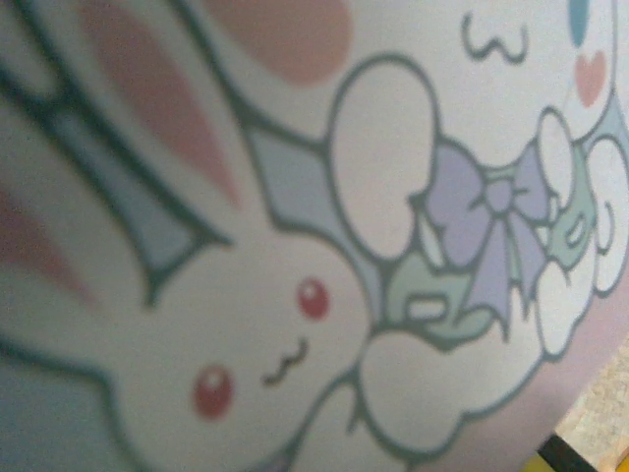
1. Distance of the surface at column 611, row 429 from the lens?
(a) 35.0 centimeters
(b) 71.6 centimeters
a
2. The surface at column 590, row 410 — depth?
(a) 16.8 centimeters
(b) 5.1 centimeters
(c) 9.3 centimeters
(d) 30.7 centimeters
d
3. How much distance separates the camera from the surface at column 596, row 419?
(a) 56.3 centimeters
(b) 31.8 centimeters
b
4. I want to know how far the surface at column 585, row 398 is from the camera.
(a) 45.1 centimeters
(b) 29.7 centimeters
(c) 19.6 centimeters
b
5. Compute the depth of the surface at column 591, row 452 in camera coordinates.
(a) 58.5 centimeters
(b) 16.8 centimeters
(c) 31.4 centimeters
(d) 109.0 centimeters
c
